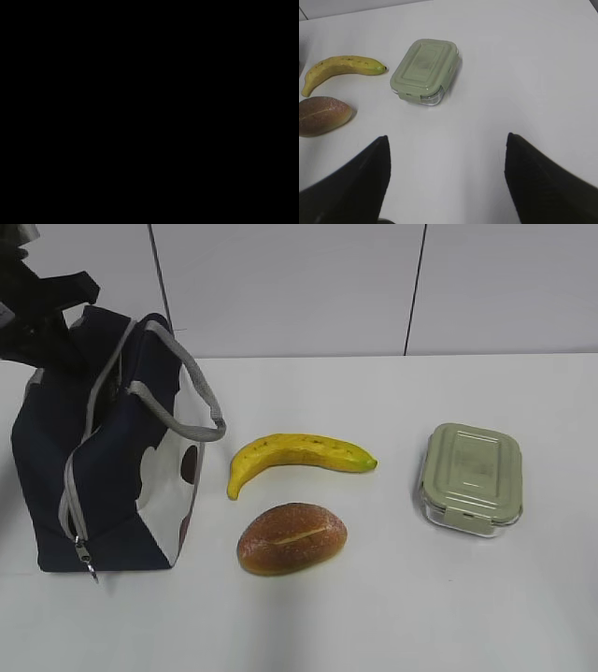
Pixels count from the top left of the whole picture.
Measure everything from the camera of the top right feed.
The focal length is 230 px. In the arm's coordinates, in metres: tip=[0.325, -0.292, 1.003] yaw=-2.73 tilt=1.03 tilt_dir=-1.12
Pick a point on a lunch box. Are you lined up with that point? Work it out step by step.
Lunch box: at (424, 70)
Going straight down, the gripper lands at: (458, 220)
Error right in the picture ≈ -0.049 m
Error up in the picture ≈ 0.242 m
Picture right, in the arm's axes = (cos(yaw), sin(yaw)) = (cos(-2.73), sin(-2.73)) = (-0.916, -0.400)
Picture up, in the arm's axes = (-sin(yaw), cos(yaw)) = (0.400, -0.916)
Move = error right × picture right + error up × picture up = -0.049 × (-0.916, -0.400) + 0.242 × (0.400, -0.916) = (0.142, -0.202) m
Goal = tip + move = (0.325, -0.292) + (0.142, -0.202) = (0.467, -0.494) m
Length of the move = √(0.142² + (-0.202)²) = 0.247 m
Lined up (within 0.02 m)? 0.247 ≥ 0.02, so no
